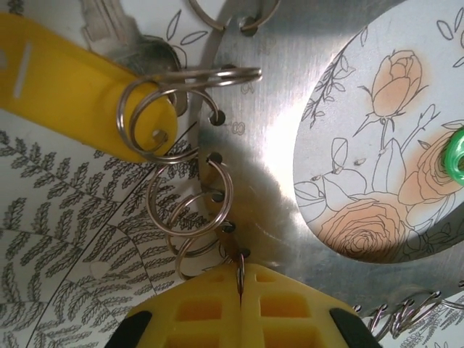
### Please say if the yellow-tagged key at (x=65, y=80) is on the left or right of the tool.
From what I can see, left.

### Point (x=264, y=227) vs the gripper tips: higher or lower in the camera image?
Point (x=264, y=227) is higher in the camera image.

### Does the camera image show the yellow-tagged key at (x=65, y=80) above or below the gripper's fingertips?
The yellow-tagged key at (x=65, y=80) appears above the gripper's fingertips in the camera image.

